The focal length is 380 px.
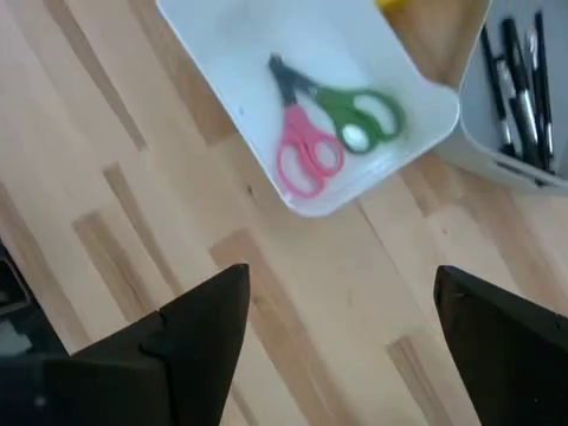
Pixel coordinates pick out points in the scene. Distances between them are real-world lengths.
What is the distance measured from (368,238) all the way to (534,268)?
6.13 inches

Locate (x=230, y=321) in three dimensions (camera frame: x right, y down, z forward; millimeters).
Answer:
(-12, 25, 89)

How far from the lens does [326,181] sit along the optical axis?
0.323 meters

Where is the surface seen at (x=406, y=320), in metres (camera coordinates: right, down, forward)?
(0.108, 0.094, 0.332)

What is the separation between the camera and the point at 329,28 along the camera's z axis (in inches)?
13.08

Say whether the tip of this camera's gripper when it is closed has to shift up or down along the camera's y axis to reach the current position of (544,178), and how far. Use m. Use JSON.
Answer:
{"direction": "up", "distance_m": 0.044}

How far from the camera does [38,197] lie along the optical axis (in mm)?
331

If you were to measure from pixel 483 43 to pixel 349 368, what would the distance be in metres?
0.312

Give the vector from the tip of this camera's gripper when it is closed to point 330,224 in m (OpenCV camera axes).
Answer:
(0.024, -0.009, 0.225)

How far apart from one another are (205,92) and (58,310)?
219 mm

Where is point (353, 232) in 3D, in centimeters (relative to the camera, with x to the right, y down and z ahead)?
(6.1, 1.7, 33.3)

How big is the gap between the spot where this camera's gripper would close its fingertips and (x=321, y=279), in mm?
228

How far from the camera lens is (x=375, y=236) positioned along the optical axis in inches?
13.12

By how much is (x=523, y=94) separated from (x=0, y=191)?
45.1cm

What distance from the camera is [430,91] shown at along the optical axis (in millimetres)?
274

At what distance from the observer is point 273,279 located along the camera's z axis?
0.332 meters

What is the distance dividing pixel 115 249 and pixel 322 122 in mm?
204

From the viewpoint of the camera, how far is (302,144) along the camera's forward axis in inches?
12.65

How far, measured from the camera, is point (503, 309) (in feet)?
0.239

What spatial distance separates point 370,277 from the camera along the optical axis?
1.091ft

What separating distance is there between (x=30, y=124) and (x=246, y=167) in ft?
0.598

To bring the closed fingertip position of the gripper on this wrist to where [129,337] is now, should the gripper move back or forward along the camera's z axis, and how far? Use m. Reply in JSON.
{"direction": "back", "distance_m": 0.041}
